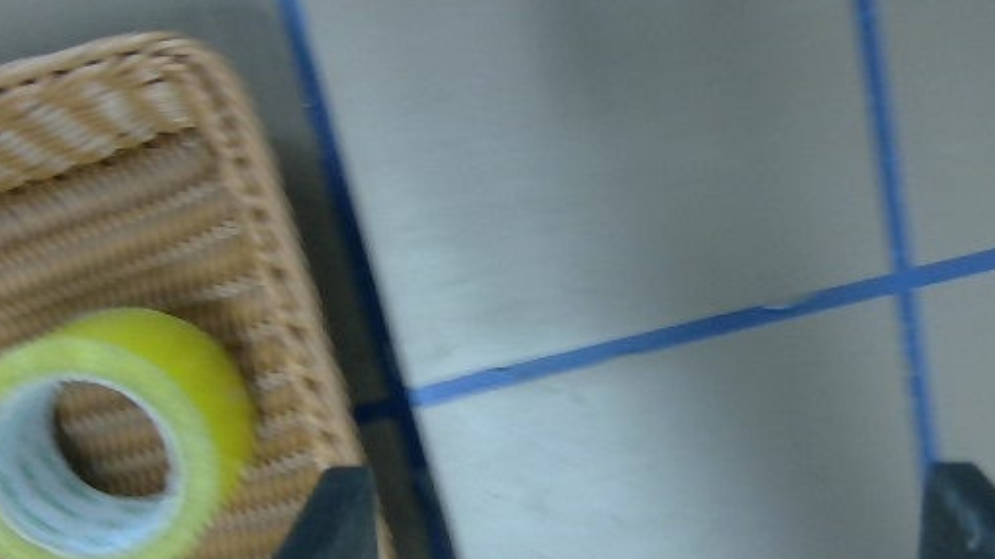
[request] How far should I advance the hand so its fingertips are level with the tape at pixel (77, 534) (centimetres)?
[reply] 20.6 centimetres
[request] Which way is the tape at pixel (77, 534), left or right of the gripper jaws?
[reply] Left
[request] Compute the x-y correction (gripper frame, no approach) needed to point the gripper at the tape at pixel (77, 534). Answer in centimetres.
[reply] Left 23.2 centimetres, down 12.2 centimetres
